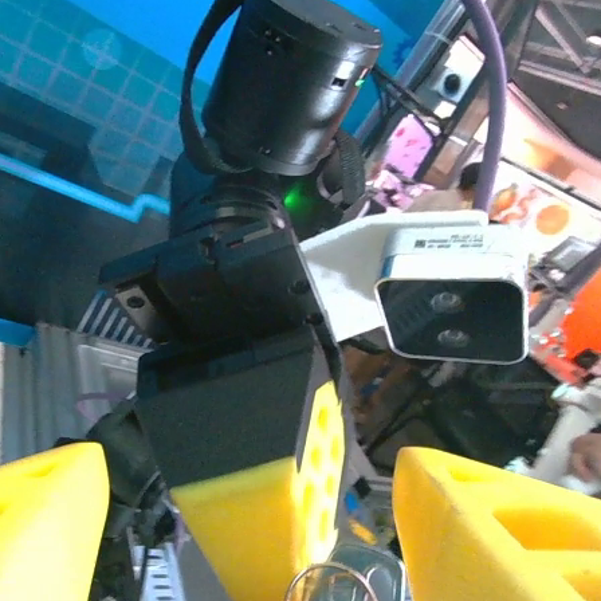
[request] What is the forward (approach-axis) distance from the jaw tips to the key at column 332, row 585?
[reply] Close to 0.015m.
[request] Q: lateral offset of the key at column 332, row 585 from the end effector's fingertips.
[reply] Roughly 0.021m to the right.
